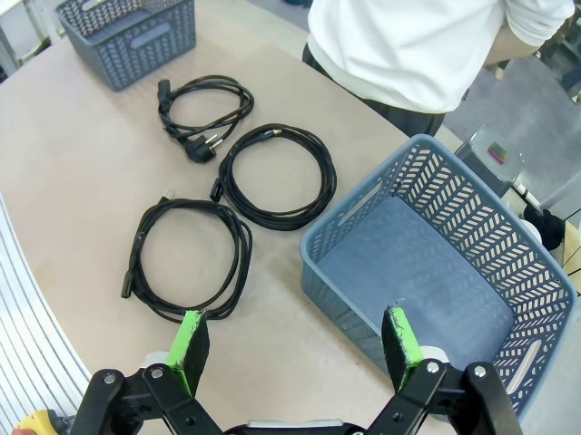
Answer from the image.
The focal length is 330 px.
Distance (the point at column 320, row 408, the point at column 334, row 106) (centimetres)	46.6
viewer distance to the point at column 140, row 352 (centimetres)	35.4
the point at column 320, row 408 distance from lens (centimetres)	34.5
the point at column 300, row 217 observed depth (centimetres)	43.3
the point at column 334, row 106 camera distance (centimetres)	54.1
